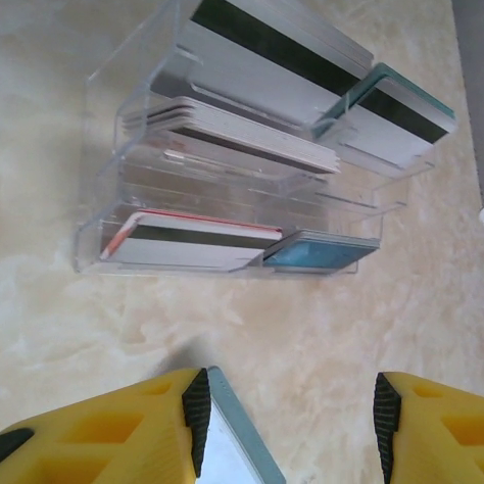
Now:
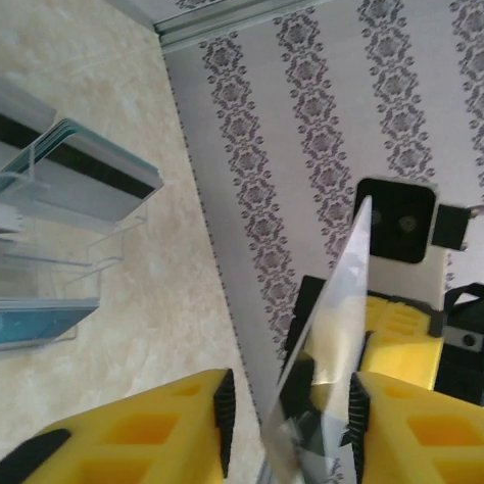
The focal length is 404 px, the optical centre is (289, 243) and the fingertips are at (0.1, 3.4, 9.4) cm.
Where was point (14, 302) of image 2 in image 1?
[320, 235]
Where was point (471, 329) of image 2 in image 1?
out of view
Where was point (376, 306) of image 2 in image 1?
out of view
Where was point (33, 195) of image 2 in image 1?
[340, 139]
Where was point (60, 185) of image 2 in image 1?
[365, 129]
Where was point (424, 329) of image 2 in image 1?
out of view
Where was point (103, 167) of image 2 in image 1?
[405, 112]
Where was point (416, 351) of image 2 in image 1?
out of view
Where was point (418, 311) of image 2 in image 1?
out of view
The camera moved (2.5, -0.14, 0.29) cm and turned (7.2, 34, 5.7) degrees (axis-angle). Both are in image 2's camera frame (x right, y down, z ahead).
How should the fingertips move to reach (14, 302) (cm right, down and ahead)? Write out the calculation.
In image 1: (320, 235)
Lens distortion: too large to triangulate
Depth by eye: about 21.8 cm
Right of the camera: about -15.1 cm
Down from the camera: about 3.3 cm
From the fingertips = (right, down, depth) - fingertips = (-15.1, 3.3, 21.8) - (0.1, 3.4, 9.4) = (-15.2, -0.1, 12.4) cm
If I closed now, would that point be between the fingertips? no
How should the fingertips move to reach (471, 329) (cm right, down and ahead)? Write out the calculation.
In image 1: out of view, so can't triangulate
Depth by eye: about 20.6 cm
Right of the camera = (x - centre x) * depth / focal length = (471 - 289) * 20.6 / 404 = 9.3 cm
Down from the camera = (y - centre y) * depth / focal length = (329 - 243) * 20.6 / 404 = 4.4 cm
From the fingertips = (right, down, depth) - fingertips = (9.3, 4.4, 20.6) - (0.1, 3.4, 9.4) = (9.2, 1.0, 11.2) cm
If I closed now, would that point be between the fingertips? no
